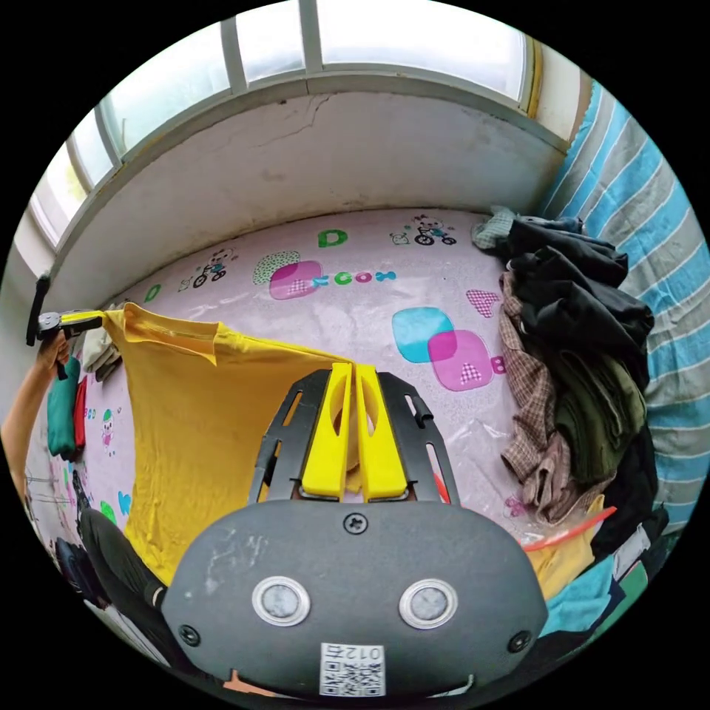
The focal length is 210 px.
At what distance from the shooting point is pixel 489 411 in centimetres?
40.4

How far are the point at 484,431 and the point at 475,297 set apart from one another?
370 mm

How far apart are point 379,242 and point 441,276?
23.4 cm

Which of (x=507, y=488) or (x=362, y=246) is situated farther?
(x=362, y=246)

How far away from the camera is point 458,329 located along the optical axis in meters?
0.486

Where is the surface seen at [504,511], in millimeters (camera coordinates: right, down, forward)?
(337, 332, 313)

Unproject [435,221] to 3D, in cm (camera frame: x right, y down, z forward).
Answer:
(32.4, -54.6, 67.1)

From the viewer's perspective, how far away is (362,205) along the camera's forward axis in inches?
27.37

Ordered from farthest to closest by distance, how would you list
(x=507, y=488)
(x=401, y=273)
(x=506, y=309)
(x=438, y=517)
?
(x=401, y=273) → (x=506, y=309) → (x=507, y=488) → (x=438, y=517)

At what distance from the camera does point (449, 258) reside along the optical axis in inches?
23.09

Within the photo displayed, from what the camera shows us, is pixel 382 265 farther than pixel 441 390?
Yes

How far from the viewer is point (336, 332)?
0.495 metres

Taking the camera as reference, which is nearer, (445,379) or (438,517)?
(438,517)

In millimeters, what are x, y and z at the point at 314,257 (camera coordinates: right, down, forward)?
(-120, -327, 607)

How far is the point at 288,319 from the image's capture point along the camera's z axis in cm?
51.9

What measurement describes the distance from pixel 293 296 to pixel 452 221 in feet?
2.289

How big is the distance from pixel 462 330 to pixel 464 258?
0.967 feet

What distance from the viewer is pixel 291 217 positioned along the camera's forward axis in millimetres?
696

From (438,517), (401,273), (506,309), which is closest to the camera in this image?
(438,517)

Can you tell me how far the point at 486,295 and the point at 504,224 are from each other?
0.302m

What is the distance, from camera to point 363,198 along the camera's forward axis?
662mm

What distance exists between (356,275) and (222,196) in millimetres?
610

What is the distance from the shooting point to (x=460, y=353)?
0.461 m
